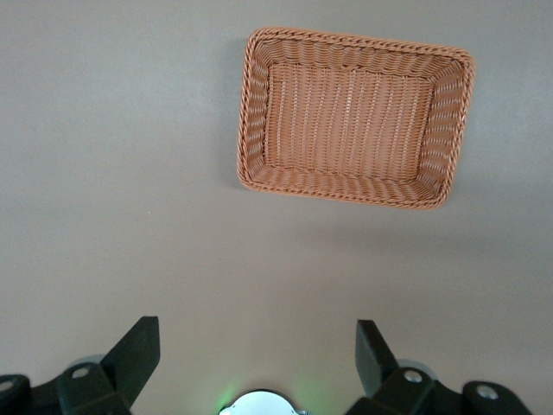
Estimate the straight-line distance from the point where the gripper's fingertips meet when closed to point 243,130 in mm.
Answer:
406

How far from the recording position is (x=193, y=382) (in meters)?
0.71

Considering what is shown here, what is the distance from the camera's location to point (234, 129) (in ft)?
1.92

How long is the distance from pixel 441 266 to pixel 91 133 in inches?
27.23

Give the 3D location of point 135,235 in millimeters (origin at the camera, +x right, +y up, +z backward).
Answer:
(-275, -46, -637)

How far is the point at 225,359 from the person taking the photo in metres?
0.70

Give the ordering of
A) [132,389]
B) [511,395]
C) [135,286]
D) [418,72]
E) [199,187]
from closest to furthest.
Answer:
[511,395] < [132,389] < [418,72] < [199,187] < [135,286]

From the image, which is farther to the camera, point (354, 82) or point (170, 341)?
point (170, 341)

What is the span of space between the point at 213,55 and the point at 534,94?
541 millimetres

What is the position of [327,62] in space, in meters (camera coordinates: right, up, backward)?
(0.077, 0.240, -0.539)

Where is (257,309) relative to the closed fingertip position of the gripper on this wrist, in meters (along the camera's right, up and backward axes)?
(-0.032, -0.132, -0.503)

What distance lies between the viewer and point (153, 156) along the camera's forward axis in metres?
0.60

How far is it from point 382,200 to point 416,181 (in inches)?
3.52

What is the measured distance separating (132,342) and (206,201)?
50.4 cm

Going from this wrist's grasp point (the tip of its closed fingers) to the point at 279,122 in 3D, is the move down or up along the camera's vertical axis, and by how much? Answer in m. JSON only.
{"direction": "up", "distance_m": 0.214}

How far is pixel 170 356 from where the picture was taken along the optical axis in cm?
70.0

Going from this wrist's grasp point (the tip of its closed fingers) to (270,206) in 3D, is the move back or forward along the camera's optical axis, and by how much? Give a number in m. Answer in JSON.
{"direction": "forward", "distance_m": 0.452}

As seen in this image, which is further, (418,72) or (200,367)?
(200,367)

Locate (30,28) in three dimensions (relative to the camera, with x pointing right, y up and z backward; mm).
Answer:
(-413, 305, -554)

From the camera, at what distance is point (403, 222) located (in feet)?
2.02

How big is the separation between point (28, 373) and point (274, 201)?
65.5 centimetres

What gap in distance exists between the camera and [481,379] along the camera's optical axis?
2.269ft

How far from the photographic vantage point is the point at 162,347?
694mm

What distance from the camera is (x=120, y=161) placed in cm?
60.4

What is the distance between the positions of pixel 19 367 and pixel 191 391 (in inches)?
14.67

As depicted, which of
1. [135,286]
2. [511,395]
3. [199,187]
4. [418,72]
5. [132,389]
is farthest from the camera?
[135,286]

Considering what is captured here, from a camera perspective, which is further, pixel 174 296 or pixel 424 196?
pixel 174 296
